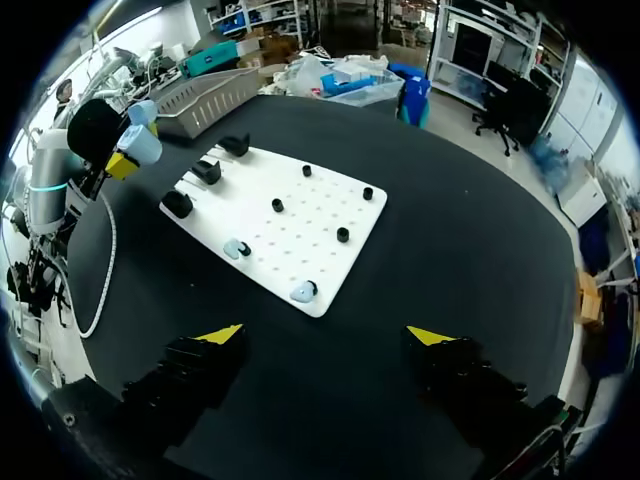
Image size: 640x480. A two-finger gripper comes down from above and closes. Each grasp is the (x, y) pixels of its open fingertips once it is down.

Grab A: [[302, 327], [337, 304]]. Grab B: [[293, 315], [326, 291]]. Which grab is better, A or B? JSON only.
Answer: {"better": "B", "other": "slips"}

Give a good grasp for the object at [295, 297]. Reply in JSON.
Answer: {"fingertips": [[282, 293], [331, 299]]}

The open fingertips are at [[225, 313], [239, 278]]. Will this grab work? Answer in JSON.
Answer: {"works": false, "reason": "misses"}

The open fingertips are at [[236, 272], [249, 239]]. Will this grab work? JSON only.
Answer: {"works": true}

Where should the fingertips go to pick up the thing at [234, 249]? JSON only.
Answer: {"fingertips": [[220, 254], [266, 256]]}

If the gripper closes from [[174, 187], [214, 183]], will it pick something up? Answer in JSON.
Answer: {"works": false, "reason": "misses"}

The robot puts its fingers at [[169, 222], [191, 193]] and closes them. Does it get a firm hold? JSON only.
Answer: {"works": true}

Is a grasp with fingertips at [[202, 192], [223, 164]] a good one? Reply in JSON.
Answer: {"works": true}

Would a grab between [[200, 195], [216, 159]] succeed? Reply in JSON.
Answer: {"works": true}

